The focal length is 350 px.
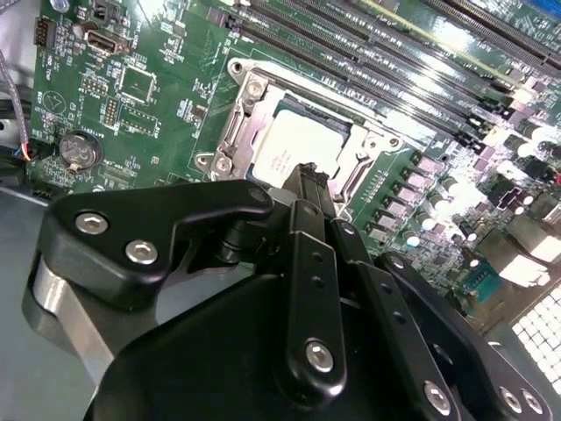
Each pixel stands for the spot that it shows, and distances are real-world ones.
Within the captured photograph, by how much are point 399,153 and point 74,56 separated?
181mm

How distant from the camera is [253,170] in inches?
7.72

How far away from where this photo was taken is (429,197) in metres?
0.211

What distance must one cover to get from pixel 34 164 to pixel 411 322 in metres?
0.223

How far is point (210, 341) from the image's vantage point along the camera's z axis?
6.5 cm

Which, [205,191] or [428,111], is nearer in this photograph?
[205,191]

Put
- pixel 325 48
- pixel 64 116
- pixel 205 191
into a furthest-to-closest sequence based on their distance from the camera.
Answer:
1. pixel 64 116
2. pixel 325 48
3. pixel 205 191

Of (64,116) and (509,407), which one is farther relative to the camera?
(64,116)

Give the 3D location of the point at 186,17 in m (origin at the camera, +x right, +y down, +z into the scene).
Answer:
(-0.045, -0.092, 0.165)

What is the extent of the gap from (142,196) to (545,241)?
0.213 metres

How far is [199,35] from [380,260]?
0.137 metres

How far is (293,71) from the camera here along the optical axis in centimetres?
17.5

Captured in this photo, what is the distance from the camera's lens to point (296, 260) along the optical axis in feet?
0.284

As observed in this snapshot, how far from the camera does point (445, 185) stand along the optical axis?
0.662ft

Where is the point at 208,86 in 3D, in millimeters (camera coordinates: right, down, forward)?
(-37, -64, 181)

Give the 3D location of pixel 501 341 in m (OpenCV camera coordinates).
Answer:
(0.138, 0.083, 0.214)

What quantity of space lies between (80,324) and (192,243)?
36 mm

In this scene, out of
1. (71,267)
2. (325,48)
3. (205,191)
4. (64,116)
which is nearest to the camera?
(71,267)

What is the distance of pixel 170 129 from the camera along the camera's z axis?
0.633 ft

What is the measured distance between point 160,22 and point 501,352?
266 mm

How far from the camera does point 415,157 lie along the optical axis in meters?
0.197

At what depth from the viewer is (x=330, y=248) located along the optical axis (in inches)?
3.93
